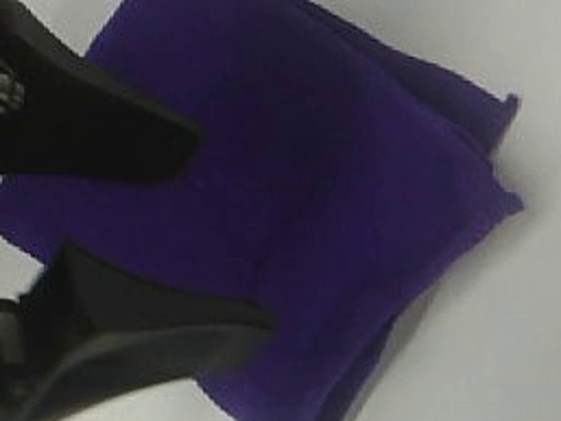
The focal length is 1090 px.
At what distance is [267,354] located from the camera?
1.205 ft

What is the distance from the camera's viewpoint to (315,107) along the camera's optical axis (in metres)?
0.367

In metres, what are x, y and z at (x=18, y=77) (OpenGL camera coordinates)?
(-0.066, 0.034, -0.272)

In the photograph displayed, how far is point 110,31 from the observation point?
1.318ft

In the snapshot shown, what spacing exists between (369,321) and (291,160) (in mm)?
60

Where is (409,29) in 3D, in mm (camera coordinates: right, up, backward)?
(46, 65, -399)

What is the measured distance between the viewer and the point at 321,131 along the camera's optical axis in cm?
36.6

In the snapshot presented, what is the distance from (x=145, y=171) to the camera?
0.316m

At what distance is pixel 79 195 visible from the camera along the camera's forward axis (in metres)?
0.383

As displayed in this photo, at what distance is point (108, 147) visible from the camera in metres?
0.302

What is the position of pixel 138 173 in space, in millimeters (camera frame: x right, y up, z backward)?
(-41, 11, -316)

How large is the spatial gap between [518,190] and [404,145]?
0.050 metres

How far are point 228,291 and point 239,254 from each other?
13 mm

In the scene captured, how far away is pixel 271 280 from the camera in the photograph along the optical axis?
36.8 cm

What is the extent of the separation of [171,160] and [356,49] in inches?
3.74

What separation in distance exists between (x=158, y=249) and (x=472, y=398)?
11.8 centimetres

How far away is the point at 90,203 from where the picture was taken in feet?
1.254

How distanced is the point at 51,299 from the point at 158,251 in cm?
15.0
